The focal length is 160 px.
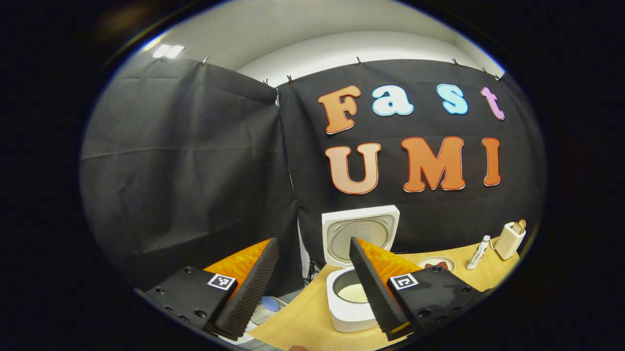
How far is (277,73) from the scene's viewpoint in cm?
106.3

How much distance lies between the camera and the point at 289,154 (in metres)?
1.057

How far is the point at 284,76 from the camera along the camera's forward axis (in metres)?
1.044

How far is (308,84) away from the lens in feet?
3.124

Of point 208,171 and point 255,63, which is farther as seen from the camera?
point 255,63

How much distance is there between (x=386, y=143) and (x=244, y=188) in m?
0.792

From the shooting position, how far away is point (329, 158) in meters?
0.952

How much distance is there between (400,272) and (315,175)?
0.941 metres

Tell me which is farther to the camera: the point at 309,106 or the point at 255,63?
the point at 255,63

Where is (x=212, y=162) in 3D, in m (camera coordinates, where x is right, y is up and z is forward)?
(-0.454, 0.068, 0.596)

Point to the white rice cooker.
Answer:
[347, 312]

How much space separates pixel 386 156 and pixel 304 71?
969 millimetres

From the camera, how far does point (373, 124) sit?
781 mm

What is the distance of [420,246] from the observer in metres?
0.673

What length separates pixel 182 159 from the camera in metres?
0.468

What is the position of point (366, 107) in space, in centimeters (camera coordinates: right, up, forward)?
(31.1, 45.3, 78.7)

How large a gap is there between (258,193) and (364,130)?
71.3 cm

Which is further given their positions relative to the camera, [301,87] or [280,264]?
[301,87]
